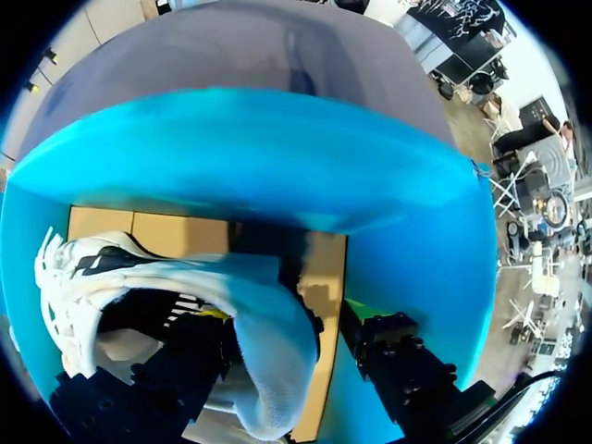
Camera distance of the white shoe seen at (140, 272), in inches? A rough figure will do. 3 inches.
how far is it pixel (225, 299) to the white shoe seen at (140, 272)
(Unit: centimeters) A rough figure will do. 5 centimeters.
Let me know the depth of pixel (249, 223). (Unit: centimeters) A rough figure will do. 16 centimeters.
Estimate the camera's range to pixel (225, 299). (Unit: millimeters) 71 millimeters.
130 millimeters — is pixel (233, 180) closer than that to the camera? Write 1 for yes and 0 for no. 1
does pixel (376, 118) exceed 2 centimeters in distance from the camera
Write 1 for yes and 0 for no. 1
